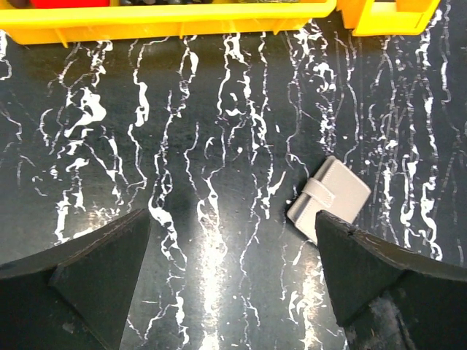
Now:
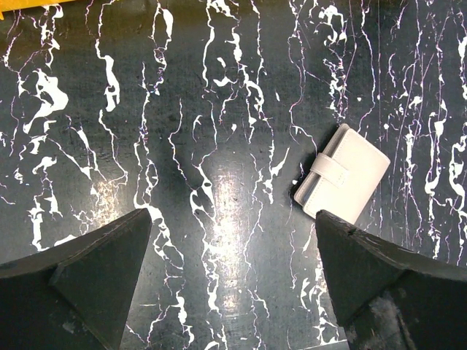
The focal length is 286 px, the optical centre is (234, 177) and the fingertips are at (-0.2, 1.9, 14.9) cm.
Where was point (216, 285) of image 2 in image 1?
[213, 289]
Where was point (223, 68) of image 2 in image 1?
[234, 101]
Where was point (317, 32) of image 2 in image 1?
[311, 81]
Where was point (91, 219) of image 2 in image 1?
[110, 216]
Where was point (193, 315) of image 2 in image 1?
[189, 316]
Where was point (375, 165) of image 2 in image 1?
[358, 192]
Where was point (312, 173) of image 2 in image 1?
[304, 194]
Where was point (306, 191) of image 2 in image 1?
[298, 209]
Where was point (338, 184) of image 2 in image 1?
[326, 206]
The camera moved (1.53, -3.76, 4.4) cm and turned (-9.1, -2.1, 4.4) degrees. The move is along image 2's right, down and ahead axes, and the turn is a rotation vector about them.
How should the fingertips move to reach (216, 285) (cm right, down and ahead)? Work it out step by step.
Match in image 1: (213, 289)
Lens distortion: small
Without the rotation = (213, 289) rotated by (9.1, 2.1, -4.4) degrees = (231, 240)
Shift in y = 240 − 285 = -45 px
Pixels from centre = 240 − 177 = 63 px
Depth = (focal length × move down − pixels from centre × move ahead) ÷ shift = (286 × (-3.76) − 63 × 4.4) ÷ (-45) = (-1075.36 − 277.2) ÷ (-45) = -1352.56 ÷ (-45) = 30.1 cm
Right of the camera = (x − centre x) × depth ÷ focal length = (216 − 234) × 30.1 ÷ 286 = -1.9 cm
Down from the camera = (y − centre y) × depth ÷ focal length = (285 − 177) × 30.1 ÷ 286 = 11.4 cm
Offset = (right, down, depth) − fingertips = (-1.9, 11.4, 30.1) − (-0.2, 1.9, 14.9) = (-1.7, 9.5, 15.2) cm
Between the fingers? no
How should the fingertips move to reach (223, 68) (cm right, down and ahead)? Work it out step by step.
Match in image 1: (234, 101)
Lens distortion: small
Without the rotation = (234, 101) rotated by (9.1, 2.1, -4.4) degrees = (237, 50)
Shift in y = 50 − 68 = -18 px
Pixels from centre = 50 − 177 = -127 px
Depth = (focal length × move down − pixels from centre × move ahead) ÷ shift = (286 × (-3.76) − (-127) × 4.4) ÷ (-18) = (-1075.36 − (-558.8)) ÷ (-18) = -516.56 ÷ (-18) = 28.7 cm
Right of the camera ≈ -1.1 cm
Down from the camera ≈ -11.1 cm
Offset = (right, down, depth) − fingertips = (-1.1, -11.1, 28.7) − (-0.2, 1.9, 14.9) = (-0.9, -13.0, 13.8) cm
Between the fingers? no
